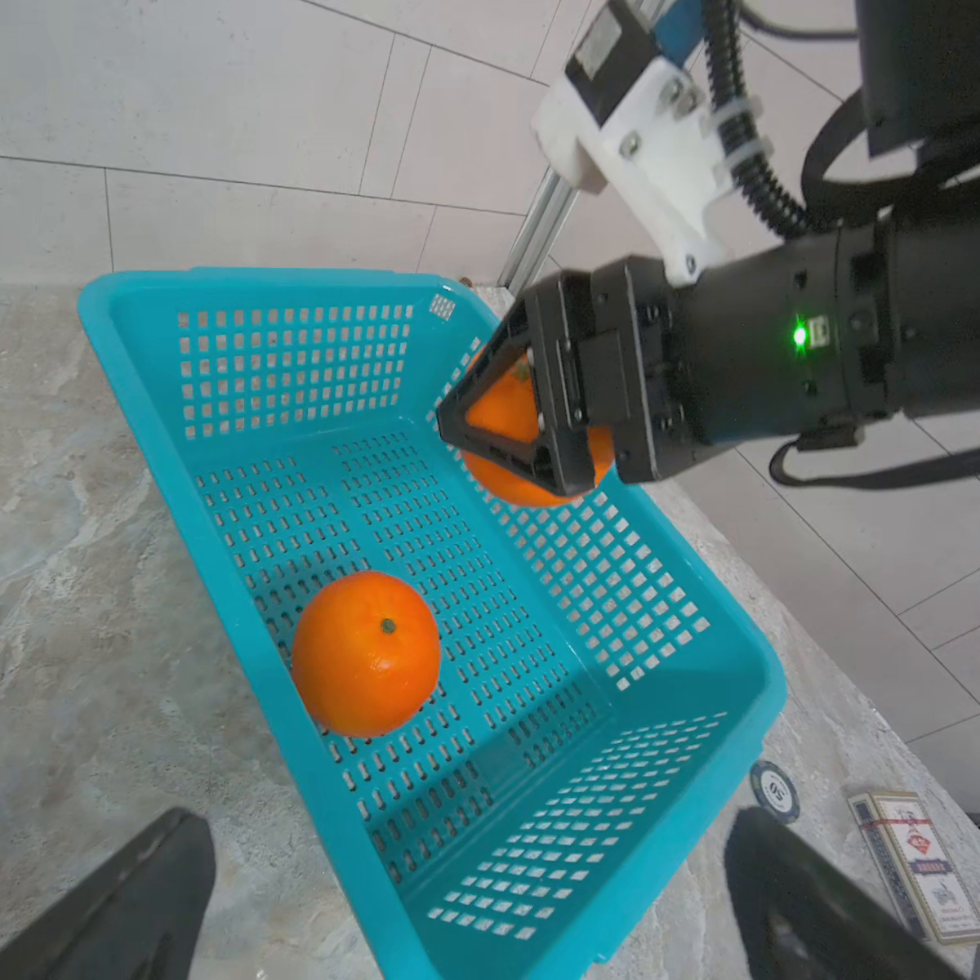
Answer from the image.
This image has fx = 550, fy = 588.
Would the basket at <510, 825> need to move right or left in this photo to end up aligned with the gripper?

left

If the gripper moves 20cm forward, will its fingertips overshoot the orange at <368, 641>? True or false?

true

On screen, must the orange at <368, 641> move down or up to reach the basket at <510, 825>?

down

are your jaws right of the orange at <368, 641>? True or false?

true

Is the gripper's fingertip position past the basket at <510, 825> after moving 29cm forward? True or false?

true

